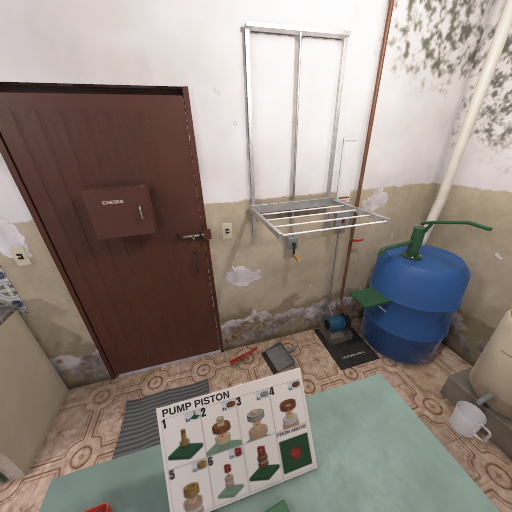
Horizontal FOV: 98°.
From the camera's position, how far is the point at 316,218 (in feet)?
5.85

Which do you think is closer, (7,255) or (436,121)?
(7,255)

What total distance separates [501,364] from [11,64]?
118.24 inches

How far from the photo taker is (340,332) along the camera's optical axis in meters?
2.18

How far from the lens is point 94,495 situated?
2.093 feet

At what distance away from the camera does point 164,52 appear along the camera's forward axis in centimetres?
112.9

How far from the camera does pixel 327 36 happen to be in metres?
1.28

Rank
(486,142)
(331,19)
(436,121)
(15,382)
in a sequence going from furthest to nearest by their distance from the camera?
(436,121) → (486,142) → (15,382) → (331,19)

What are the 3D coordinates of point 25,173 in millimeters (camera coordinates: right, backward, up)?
(-1227, -1180, 439)

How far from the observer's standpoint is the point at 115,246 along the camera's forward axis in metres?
1.46

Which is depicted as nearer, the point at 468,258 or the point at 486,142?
the point at 486,142

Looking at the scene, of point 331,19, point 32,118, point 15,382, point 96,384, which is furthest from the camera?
point 96,384

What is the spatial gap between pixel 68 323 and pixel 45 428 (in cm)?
71.8

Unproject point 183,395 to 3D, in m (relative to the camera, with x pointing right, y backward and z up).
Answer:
(-0.571, -1.745, -1.098)

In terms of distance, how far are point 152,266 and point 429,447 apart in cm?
165.1

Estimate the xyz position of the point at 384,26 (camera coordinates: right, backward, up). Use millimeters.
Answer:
(781, -1347, 1394)

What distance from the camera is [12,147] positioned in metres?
1.12

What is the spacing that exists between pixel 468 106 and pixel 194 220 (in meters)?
2.08

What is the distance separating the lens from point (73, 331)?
5.332 feet

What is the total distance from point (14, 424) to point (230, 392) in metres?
1.64

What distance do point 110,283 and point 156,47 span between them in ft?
4.63

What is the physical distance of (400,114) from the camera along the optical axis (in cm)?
160.8

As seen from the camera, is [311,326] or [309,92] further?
[311,326]
